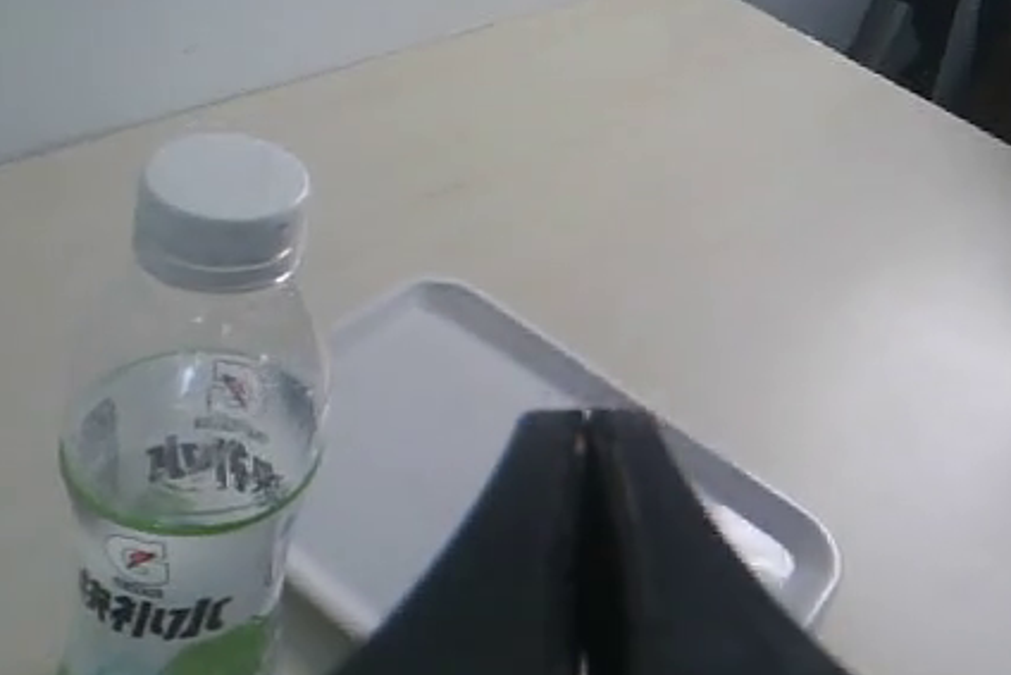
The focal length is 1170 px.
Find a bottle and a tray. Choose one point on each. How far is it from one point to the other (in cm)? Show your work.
Bottle: at (180, 573), depth ≈ 31.8 cm
Tray: at (425, 430), depth ≈ 54.1 cm
Difference across the image ≈ 3.6 cm
Depth difference = 54.1 - 31.8 = 22.3 cm
Straight-line distance = √(difference across the image² + depth difference²) = √(3.6² + 22.3²) = 22.6 cm
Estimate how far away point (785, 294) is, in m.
0.703
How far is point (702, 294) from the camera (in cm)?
68.3
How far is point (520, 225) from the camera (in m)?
0.698
